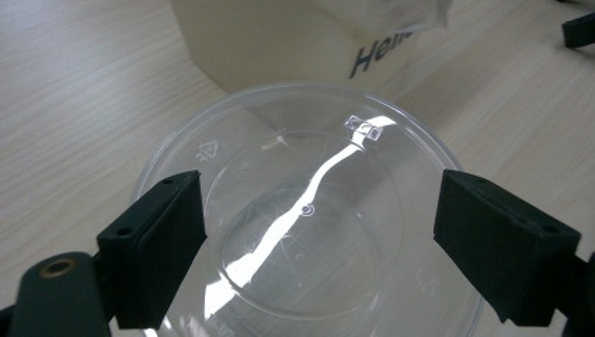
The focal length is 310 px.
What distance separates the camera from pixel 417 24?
0.15 meters

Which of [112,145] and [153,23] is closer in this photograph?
[112,145]

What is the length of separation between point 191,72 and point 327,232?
164 mm

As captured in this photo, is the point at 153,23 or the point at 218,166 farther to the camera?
the point at 153,23

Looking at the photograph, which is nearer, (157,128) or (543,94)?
(157,128)

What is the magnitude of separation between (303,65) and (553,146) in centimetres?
18.4

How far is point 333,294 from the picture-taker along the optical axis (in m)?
0.14

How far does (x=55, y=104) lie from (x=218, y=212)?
15.7 centimetres

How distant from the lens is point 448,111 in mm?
221

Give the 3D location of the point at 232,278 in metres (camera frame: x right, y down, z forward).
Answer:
(-0.030, 0.051, 0.141)

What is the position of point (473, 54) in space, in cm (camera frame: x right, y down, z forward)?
(15.0, -9.8, 25.8)

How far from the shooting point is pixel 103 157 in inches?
7.61

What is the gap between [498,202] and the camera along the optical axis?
0.07 metres

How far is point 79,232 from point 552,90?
34.1 cm

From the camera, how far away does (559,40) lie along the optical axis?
27.2 centimetres

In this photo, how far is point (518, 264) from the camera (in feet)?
0.21

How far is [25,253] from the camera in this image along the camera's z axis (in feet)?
0.53

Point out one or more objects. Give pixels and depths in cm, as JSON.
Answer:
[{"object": "lid", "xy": [309, 211], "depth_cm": 16.8}, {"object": "tub", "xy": [281, 42], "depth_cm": 14.5}]
